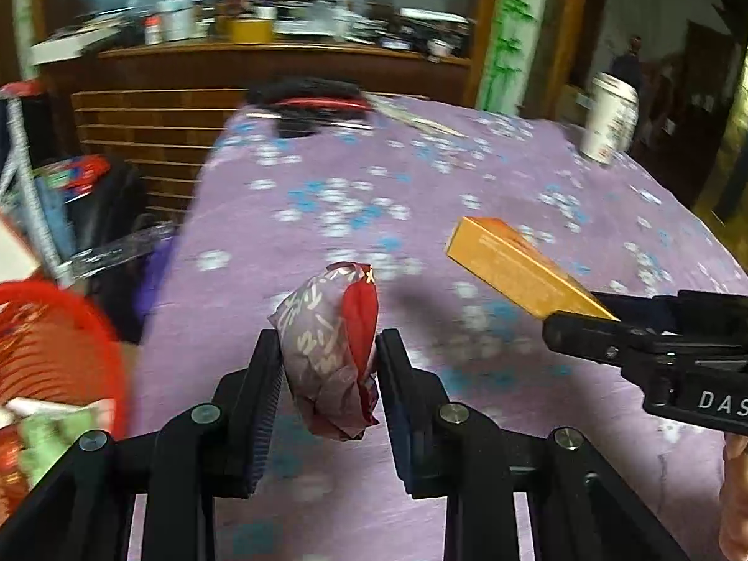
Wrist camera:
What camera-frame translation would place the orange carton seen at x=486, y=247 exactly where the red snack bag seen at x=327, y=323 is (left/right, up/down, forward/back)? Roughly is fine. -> 8 cm to the left; 2 cm down; 8 cm back
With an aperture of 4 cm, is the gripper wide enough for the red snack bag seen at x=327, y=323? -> yes
